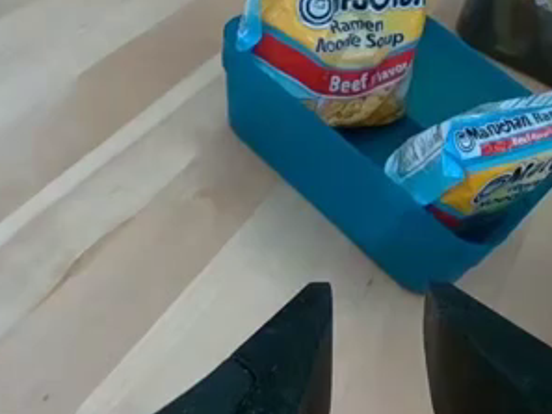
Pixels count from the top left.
Question: How far would I have to move to get from the teal bin seen at (335, 156) to the spot at (39, 32) in a straight line? Roughly is fine. Spell it out.
Answer: twenty-two centimetres

Question: Please report the distance between the lens and the spot at (88, 84). Roughly is fine. Spell it out.
Answer: thirty-seven centimetres

Question: what depth is the spot at (19, 314) at
Roughly is fine. Spell it out.
Answer: twenty-eight centimetres

Question: If you measured straight from the spot at (480, 25) to the spot at (19, 314) with a ruler, what would you get? Roughly is fine. Spell it out.
Answer: thirty-eight centimetres

